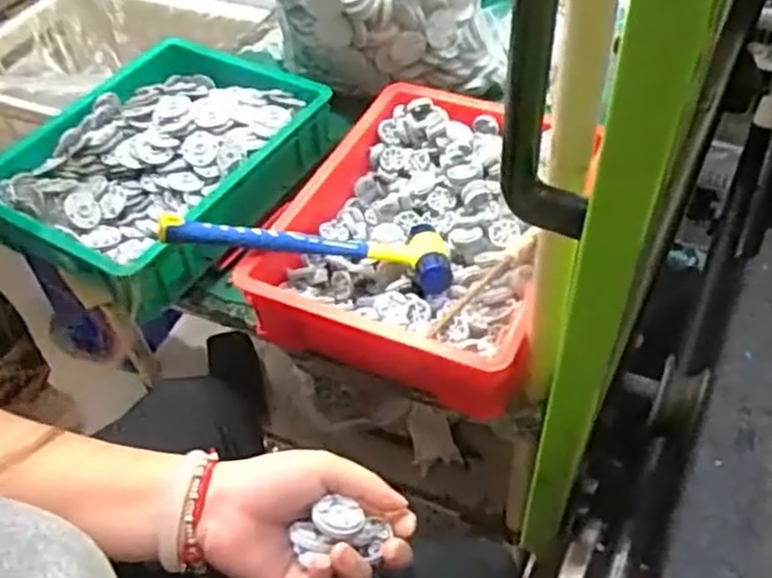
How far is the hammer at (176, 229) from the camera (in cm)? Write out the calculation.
Opposite edges: (161, 240), (449, 255)
True span across the line of sight ≈ 27.2 cm
Span in pixels = √((449 − 161)² + (255 − 240)²) = 288 px
Focal length ≈ 760 px
Distance from the camera = focal length × true span ÷ span in pixels = 760 × 27.2 ÷ 288 = 71.8 cm
